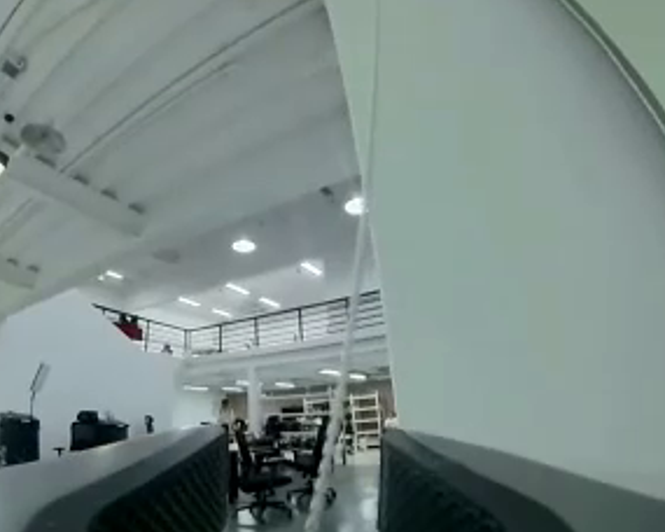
In the comparison between the surface at x=313, y=183 and the surface at x=1, y=341, the closer to the camera is the surface at x=313, y=183.
The direct distance between the surface at x=176, y=3 and the surface at x=255, y=103 works out to 58cm.
Comparing the surface at x=255, y=103 and the surface at x=267, y=26, the smaller distance from the camera belongs to the surface at x=267, y=26.
In this image, the depth of the surface at x=117, y=225 is roughly 200cm.
The estimated depth of the surface at x=176, y=3 from the camera is 102cm.
Measured in 3D, the distance from the surface at x=267, y=26 to the surface at x=1, y=341 is 429cm.
